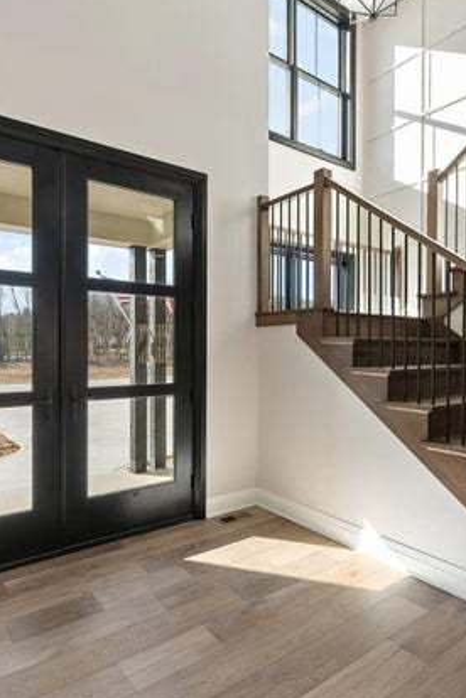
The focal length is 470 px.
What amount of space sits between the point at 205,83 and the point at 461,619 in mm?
3588

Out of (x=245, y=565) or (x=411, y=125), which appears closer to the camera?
(x=245, y=565)

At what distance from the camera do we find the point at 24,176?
8.74ft

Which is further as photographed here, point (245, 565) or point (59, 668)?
point (245, 565)

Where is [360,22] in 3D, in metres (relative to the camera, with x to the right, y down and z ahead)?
(1.74, -4.44, 6.49)

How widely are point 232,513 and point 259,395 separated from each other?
2.92 ft

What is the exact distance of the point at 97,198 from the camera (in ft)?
9.62

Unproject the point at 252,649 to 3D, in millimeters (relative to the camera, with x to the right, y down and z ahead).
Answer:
(81, 1241, 1927)

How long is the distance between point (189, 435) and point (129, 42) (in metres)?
2.56

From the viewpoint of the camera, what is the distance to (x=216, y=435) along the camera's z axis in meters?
3.43

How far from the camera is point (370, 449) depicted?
9.07ft

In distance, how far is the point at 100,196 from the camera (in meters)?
2.95

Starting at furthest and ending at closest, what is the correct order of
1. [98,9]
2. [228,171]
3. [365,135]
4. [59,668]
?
[365,135]
[228,171]
[98,9]
[59,668]

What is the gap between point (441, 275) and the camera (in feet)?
15.3

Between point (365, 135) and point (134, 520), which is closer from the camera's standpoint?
point (134, 520)

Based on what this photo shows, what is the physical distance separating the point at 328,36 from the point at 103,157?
5.02 metres

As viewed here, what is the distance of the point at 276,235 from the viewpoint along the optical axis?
13.3ft

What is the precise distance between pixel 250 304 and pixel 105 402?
1326 mm

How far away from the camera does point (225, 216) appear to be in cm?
349

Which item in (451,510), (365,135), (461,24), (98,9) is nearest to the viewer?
(451,510)

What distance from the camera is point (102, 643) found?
1975mm

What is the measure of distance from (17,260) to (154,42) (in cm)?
172

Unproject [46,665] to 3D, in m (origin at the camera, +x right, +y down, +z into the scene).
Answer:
(-0.73, 1.24, 1.84)
